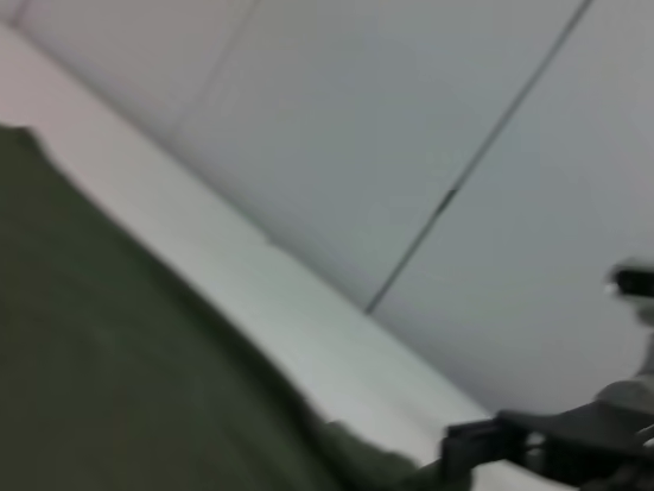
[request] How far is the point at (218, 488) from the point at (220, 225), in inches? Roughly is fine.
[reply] About 20 in.
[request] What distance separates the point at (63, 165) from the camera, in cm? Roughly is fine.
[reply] About 71 cm.
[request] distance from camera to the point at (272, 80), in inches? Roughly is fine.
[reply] About 40 in.
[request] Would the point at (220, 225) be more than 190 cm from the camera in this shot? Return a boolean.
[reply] False
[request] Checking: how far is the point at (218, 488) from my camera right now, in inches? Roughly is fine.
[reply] About 15 in.
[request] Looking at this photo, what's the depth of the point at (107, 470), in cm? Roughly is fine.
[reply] About 35 cm.
